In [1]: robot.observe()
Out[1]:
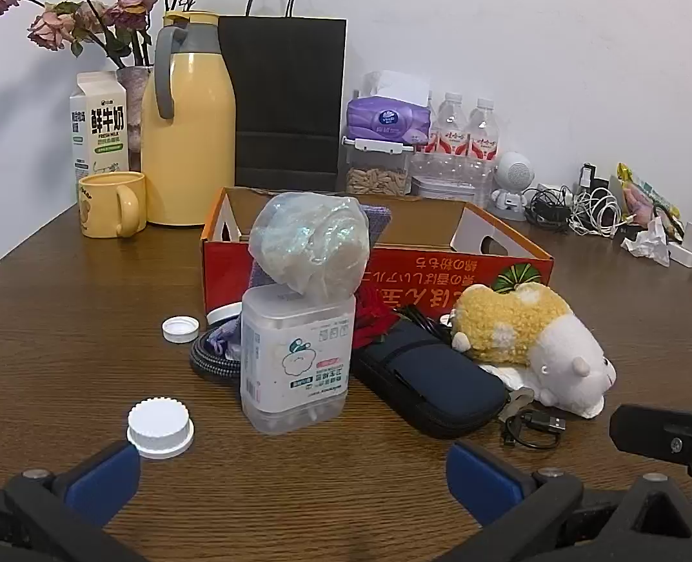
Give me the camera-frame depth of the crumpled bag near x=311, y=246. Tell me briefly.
Somewhere near 23.8 centimeters.
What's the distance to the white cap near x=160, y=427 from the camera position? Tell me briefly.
24.8 centimeters.
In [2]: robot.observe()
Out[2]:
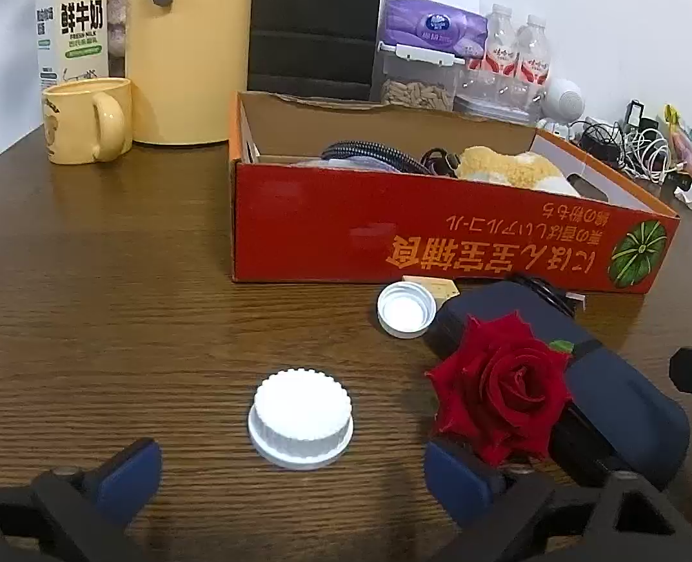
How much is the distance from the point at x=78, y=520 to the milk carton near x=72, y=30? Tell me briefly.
Roughly 58.4 centimeters in a straight line.
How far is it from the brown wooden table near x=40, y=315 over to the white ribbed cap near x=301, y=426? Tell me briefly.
That's roughly 16.2 centimeters.
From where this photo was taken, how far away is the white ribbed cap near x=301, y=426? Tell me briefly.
16.6 centimeters or so.
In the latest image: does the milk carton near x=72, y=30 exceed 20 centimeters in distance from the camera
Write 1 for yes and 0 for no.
1
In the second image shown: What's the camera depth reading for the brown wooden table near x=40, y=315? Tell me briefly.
About 22.1 centimeters from the camera.
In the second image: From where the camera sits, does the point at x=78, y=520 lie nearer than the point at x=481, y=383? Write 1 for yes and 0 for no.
1
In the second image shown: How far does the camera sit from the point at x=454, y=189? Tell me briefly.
I'd estimate 25.6 centimeters.
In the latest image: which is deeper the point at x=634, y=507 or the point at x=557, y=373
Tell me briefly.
The farther one is the point at x=557, y=373.
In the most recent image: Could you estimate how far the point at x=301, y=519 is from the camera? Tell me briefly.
15.0 centimeters, roughly.
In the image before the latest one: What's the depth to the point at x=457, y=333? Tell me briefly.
It's about 35.2 centimeters away.
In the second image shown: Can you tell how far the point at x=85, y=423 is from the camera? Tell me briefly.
It's 16.8 centimeters away.
